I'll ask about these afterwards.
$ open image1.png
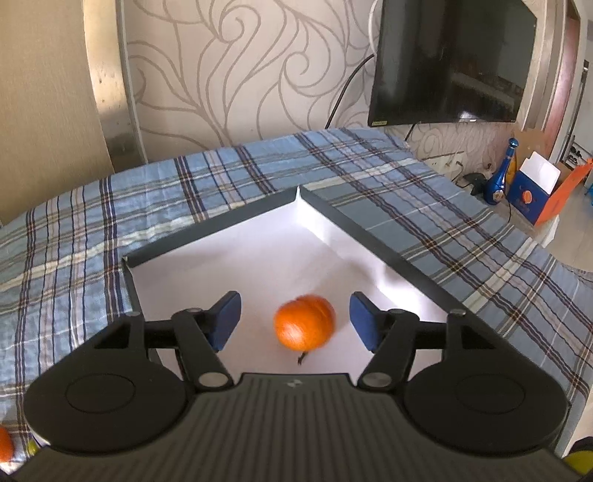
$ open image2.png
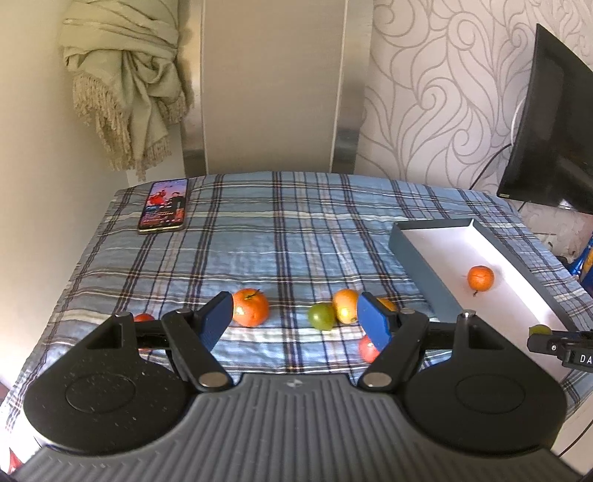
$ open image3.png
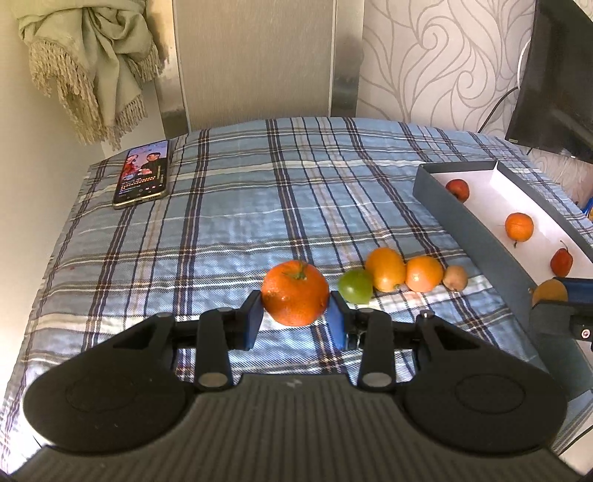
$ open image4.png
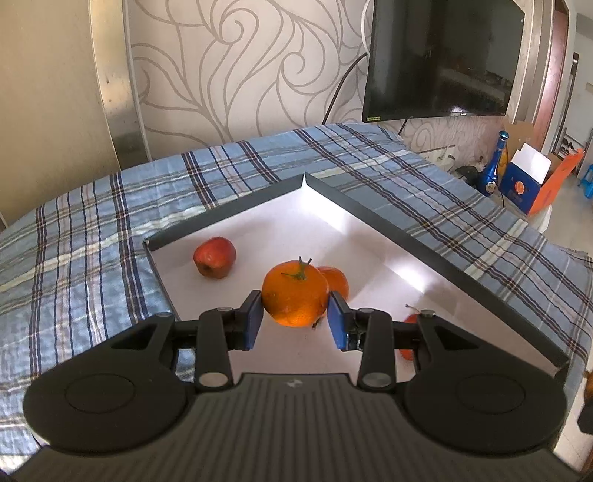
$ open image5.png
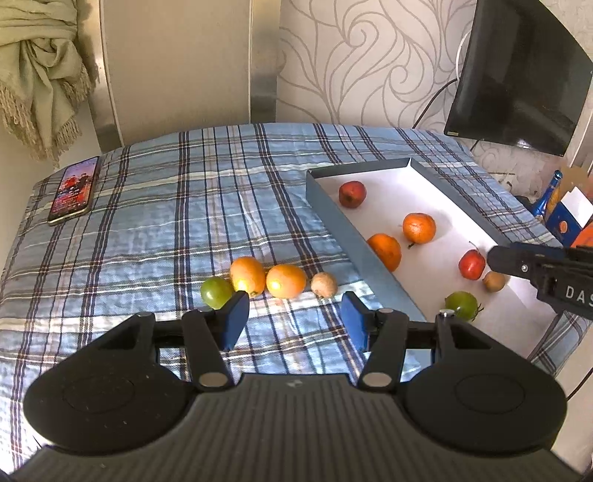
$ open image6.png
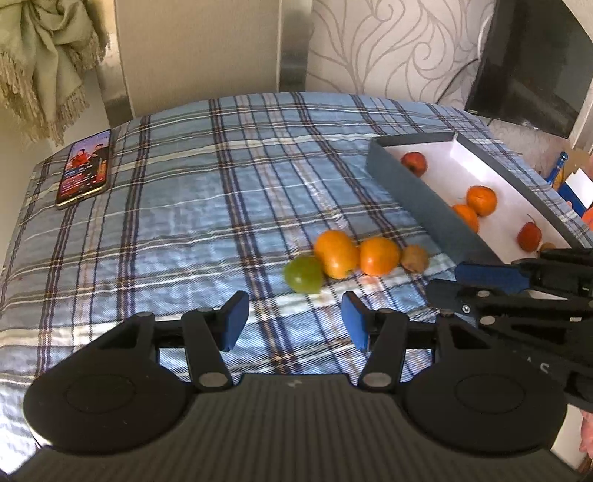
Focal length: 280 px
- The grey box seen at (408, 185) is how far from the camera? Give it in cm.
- 25.4 cm
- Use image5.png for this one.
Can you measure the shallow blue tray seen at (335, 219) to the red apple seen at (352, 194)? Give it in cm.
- 5.7 cm
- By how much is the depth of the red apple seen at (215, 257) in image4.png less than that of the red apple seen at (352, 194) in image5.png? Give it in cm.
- 11.1 cm
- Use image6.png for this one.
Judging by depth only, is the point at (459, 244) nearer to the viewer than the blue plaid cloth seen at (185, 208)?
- yes
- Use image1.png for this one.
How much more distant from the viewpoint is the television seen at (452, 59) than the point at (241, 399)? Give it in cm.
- 46.9 cm
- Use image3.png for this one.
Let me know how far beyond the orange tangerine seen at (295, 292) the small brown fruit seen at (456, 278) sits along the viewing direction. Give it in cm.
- 6.9 cm
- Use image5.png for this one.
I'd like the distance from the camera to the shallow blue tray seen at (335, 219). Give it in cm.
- 28.1 cm
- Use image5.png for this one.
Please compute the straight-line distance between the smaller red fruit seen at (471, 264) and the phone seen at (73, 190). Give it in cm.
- 54.6 cm
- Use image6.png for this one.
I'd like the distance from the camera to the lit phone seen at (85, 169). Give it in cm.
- 27.9 cm
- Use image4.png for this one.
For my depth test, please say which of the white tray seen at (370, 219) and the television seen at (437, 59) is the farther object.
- the television
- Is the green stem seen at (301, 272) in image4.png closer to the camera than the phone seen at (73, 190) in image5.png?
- yes
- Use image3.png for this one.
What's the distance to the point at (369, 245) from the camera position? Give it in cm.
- 25.8 cm
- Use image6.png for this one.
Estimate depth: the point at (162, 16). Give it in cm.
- 31.5 cm
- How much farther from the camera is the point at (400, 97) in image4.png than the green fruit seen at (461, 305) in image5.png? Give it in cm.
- 36.5 cm
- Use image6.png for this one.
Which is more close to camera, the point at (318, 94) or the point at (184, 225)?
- the point at (184, 225)
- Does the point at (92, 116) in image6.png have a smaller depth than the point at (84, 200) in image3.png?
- no
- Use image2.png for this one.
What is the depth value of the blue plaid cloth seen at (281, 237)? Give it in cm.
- 39.3 cm
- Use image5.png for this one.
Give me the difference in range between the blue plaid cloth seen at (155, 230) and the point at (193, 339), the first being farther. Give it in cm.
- 21.4 cm
